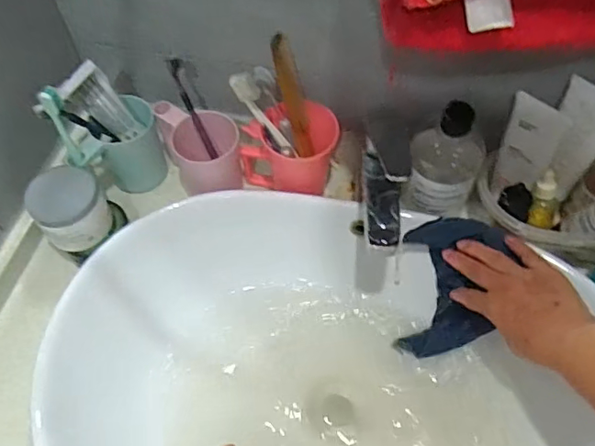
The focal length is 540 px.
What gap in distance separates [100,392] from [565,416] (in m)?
0.462

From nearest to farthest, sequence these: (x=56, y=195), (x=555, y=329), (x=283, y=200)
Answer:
(x=555, y=329)
(x=56, y=195)
(x=283, y=200)

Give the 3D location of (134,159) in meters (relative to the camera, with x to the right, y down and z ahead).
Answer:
(-0.196, -0.077, 0.653)

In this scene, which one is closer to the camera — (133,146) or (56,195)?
(56,195)

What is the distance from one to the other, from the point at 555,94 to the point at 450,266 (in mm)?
207

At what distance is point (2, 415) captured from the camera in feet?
1.830

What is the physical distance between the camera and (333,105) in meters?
0.616

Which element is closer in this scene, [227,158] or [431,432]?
[431,432]

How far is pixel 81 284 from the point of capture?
21.31 inches

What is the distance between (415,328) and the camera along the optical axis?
0.634 meters

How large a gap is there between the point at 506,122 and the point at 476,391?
29.2 cm

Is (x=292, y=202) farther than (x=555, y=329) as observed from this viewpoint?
Yes

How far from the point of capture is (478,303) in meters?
0.544

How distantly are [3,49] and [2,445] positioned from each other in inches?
16.50

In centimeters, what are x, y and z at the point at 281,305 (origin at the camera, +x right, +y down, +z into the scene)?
(-1.9, 9.5, 63.2)

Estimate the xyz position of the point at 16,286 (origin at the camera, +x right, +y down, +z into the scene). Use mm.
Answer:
(-317, 72, 615)

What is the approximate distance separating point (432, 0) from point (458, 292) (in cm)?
32.1

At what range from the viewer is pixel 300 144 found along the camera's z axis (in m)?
0.620

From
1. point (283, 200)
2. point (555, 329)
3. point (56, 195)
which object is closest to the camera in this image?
point (555, 329)

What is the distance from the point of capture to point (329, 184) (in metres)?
0.693

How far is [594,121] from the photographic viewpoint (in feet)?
1.779

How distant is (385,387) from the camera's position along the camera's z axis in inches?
23.74

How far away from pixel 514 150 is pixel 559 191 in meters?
0.069
